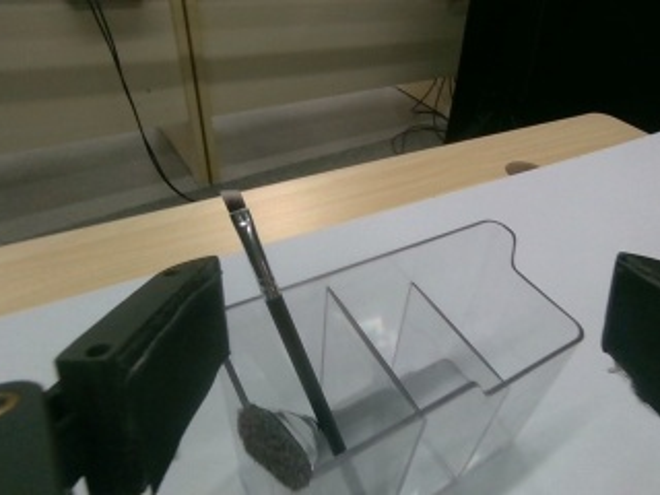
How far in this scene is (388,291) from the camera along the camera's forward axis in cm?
18.3

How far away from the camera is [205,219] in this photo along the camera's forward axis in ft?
1.241

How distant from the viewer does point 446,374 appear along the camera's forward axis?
181 millimetres

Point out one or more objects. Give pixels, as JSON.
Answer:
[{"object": "brush", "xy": [277, 318]}, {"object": "clear organizer", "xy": [450, 351]}]

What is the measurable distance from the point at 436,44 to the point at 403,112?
14.66 inches

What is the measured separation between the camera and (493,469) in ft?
0.683

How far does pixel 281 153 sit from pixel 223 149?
0.215 metres

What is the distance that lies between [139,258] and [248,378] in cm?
21.8

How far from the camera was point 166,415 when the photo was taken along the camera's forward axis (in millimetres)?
72

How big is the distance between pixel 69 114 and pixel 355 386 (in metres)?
1.296

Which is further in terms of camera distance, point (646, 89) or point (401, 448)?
point (646, 89)

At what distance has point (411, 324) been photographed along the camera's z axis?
19.6 cm

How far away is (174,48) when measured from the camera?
1.242m

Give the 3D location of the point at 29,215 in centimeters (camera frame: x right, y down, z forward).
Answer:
(-86.1, -9.3, 136.2)

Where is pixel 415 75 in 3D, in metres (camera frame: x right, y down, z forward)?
(0.342, -0.684, 1.743)

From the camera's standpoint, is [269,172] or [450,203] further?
[269,172]

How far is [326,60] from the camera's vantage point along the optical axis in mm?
1513
